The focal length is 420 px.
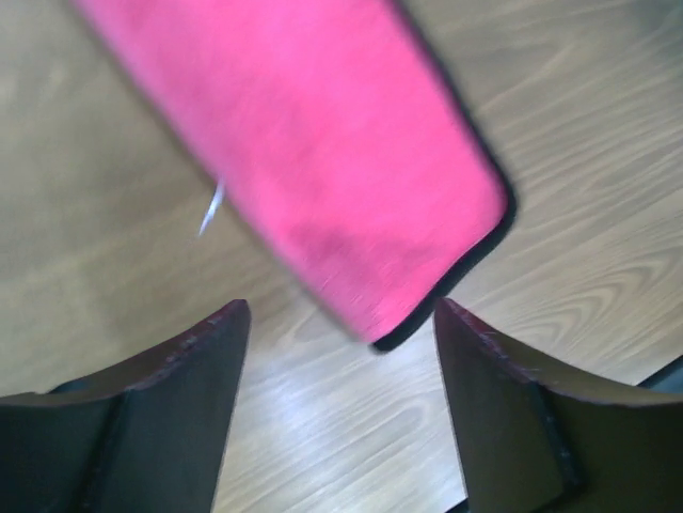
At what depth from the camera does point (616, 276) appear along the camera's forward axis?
0.955ft

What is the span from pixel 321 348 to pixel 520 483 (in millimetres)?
160

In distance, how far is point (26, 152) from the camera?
189 mm

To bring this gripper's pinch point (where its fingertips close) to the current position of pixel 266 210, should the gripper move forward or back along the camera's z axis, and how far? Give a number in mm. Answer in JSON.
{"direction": "forward", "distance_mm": 71}

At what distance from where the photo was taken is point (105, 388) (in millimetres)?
70

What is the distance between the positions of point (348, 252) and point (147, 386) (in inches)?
6.58

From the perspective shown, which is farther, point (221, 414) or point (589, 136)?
point (589, 136)

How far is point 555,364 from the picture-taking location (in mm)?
86

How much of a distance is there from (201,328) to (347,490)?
174mm

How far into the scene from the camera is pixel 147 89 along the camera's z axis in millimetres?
202

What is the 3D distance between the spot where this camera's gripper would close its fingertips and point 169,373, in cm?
7.6

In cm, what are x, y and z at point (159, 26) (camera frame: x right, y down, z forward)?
(-9.0, -11.1, 20.2)

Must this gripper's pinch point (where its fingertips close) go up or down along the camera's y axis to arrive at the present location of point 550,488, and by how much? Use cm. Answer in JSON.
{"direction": "down", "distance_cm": 2.2}

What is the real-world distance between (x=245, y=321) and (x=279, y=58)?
0.148m

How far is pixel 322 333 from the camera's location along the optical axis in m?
0.230

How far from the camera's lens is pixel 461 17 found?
25.4cm

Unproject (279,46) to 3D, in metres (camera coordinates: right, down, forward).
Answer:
(-0.035, -0.109, 0.218)

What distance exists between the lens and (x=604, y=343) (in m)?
0.288

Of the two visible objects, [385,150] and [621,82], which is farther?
[621,82]

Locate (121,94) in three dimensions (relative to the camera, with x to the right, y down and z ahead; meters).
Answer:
(-0.108, -0.076, 0.200)

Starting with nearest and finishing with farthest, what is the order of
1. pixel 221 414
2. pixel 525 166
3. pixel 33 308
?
pixel 221 414
pixel 33 308
pixel 525 166

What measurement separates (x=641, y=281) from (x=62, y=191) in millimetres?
368

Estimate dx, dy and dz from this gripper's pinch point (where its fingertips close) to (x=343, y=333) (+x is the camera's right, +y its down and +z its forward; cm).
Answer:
(0.1, 2.8, 8.3)

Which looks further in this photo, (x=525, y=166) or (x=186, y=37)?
(x=525, y=166)

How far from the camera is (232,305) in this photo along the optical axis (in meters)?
0.136

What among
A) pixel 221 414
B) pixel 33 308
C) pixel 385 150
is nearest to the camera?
pixel 221 414

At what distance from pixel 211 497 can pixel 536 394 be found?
84 mm
